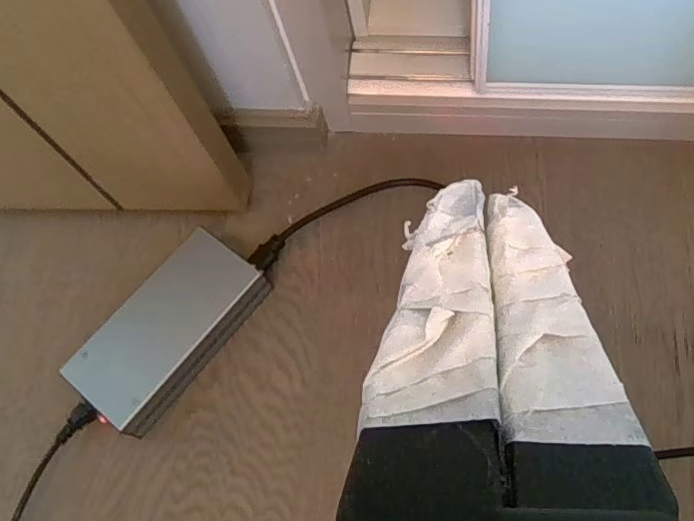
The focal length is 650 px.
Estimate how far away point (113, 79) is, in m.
0.547
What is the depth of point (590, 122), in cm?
81.2
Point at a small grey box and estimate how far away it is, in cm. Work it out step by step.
Location: (143, 357)
Edge pixels: (95, 407), (240, 257)
Span in pixels = sqrt((240 - 95)^2 + (407 - 257)^2) = 209 px
Actual span: about 20.7 cm
Distance = focal length * actual span / span in pixels = 650 * 20.7 / 209 = 64.4 cm
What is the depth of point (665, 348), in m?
0.717
